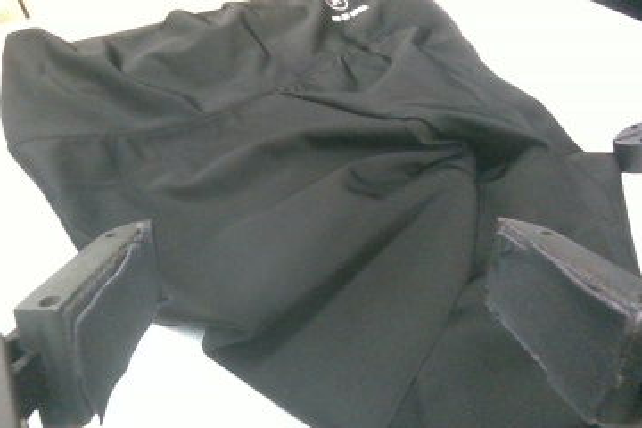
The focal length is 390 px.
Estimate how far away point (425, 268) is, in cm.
16.2
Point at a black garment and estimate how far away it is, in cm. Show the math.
Pixel: (316, 139)
Opposite edges: (59, 214), (625, 214)
Apparent size = 625 − 59 = 566 px
Physical size ≈ 30.4 cm
Distance from the camera = focal length × physical size ÷ apparent size = 390 × 30.4 ÷ 566 = 20.9 cm
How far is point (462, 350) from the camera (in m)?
0.15
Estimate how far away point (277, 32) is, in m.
0.29
